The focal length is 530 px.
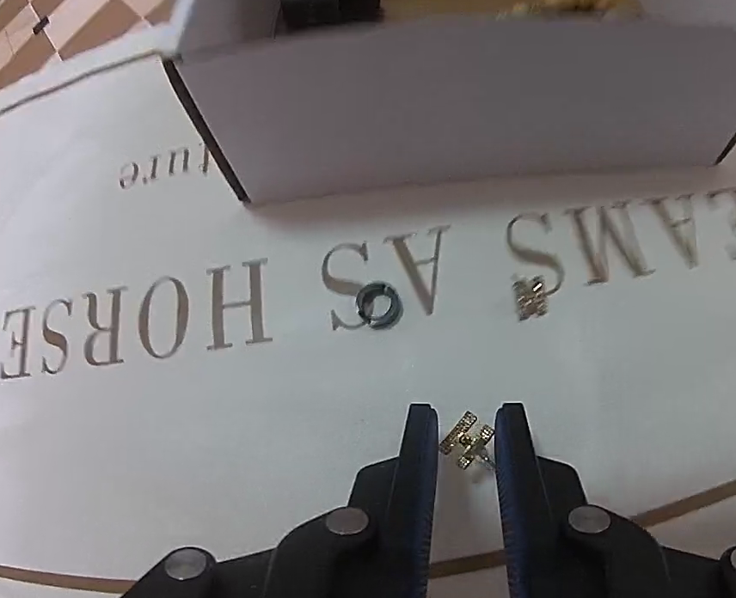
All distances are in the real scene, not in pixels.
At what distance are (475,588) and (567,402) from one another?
0.196ft

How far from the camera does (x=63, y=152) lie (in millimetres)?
208

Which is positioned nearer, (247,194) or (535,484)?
(535,484)

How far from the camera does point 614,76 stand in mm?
123

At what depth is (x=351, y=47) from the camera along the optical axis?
0.379 feet

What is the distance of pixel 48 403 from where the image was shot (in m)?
0.164

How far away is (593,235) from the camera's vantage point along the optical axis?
159mm

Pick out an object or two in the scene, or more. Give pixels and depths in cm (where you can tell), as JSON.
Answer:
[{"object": "small gold earring", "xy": [468, 437], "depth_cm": 14.2}, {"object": "dark ring", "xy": [379, 304]}, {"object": "open white cardboard box", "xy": [485, 128], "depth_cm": 14.6}]

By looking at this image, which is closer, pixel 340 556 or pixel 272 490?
pixel 340 556

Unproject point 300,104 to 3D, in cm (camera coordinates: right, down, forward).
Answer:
(-1.9, -5.1, 13.4)

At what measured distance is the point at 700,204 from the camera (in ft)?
0.517

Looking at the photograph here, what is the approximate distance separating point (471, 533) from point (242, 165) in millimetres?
127

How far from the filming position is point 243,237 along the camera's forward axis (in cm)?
17.6

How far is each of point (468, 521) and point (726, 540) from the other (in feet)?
0.260

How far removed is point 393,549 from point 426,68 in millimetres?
108

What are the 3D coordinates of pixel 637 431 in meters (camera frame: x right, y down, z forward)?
(0.077, 0.040, 0.135)

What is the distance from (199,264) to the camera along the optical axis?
175 mm

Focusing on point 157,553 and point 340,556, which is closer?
point 340,556
